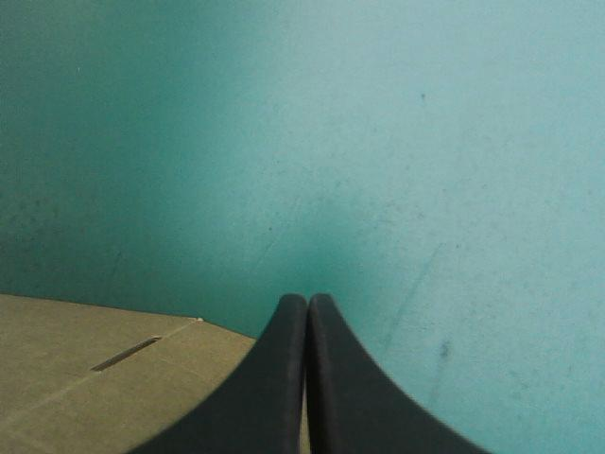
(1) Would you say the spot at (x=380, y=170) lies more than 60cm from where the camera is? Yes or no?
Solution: no
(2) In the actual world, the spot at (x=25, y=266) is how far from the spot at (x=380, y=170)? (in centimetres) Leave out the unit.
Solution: 21.2
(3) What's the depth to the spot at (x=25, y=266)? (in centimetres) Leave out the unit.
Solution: 27.3
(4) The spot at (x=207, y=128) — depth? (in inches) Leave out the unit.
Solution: 10.7
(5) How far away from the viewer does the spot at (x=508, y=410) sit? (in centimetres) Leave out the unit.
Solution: 25.7
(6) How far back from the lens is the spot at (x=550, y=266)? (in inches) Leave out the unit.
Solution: 10.2
